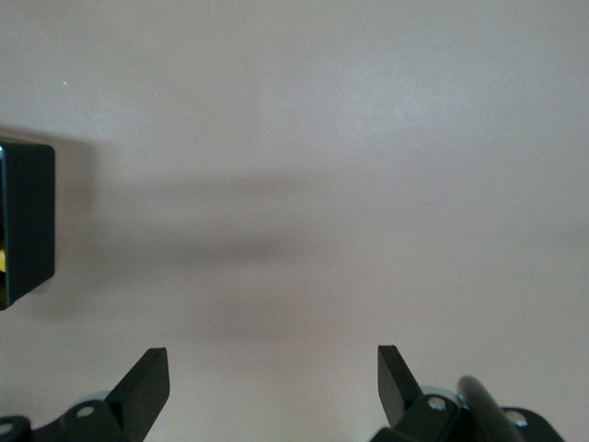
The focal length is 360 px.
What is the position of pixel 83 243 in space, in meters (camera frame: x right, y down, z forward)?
(-0.351, 0.035, 0.581)

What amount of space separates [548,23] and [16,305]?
92.5 centimetres

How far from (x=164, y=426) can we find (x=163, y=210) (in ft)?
1.35

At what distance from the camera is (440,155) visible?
50.6 cm

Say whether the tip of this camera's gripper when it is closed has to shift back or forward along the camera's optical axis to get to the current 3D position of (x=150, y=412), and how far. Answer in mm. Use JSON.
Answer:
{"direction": "back", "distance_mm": 33}

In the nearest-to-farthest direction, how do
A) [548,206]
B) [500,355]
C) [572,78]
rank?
[572,78] < [548,206] < [500,355]

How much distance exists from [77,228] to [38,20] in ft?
1.00

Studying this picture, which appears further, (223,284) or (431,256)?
(223,284)

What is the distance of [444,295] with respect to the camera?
55.4 cm

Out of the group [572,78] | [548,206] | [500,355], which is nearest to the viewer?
[572,78]

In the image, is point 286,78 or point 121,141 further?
point 121,141

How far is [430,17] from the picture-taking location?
466 millimetres

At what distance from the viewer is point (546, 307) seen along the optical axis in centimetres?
54.5

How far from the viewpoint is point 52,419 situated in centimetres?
67.1

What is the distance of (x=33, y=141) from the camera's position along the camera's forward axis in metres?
0.55

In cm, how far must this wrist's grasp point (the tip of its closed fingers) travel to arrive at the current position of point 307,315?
42.7

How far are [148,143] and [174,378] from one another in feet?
1.34

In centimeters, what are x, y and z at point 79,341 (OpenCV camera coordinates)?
(-38.6, 21.1, 62.7)

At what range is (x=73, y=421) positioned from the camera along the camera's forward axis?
99mm

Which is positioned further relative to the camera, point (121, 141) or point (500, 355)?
point (500, 355)

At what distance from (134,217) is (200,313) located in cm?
18.9

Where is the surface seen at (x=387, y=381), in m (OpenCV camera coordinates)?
(0.035, 0.060, 0.135)

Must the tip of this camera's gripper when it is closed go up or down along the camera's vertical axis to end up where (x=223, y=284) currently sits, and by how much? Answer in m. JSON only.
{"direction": "down", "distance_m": 0.042}

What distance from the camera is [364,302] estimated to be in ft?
1.86

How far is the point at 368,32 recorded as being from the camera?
476mm

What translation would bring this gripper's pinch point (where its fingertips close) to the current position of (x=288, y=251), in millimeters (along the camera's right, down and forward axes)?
(-2, -14, 393)

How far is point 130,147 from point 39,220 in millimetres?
174
